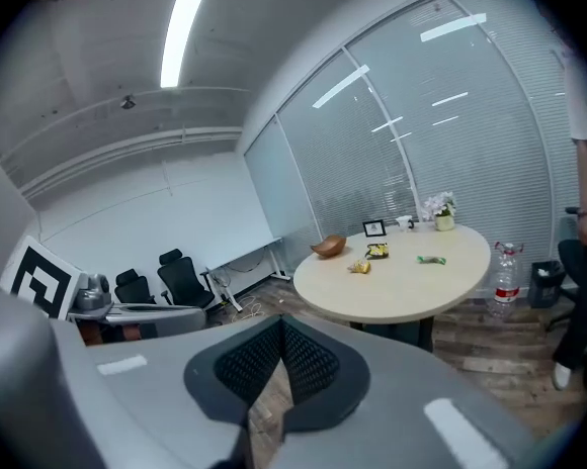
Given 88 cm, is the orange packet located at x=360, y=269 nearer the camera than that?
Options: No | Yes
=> Yes
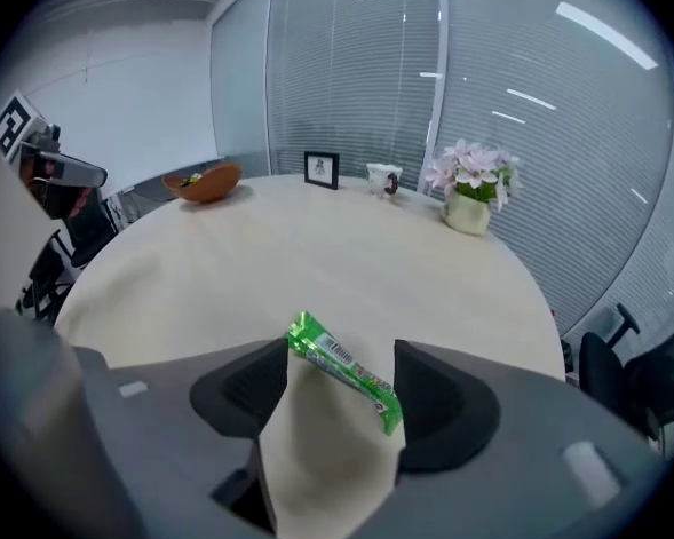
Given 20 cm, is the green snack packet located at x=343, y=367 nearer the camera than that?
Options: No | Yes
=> Yes
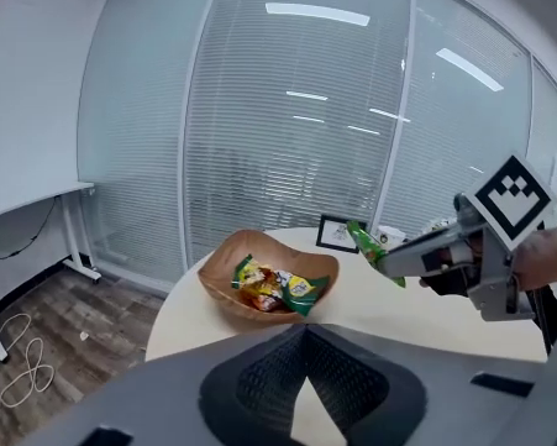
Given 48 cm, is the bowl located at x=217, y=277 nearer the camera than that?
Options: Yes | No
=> Yes
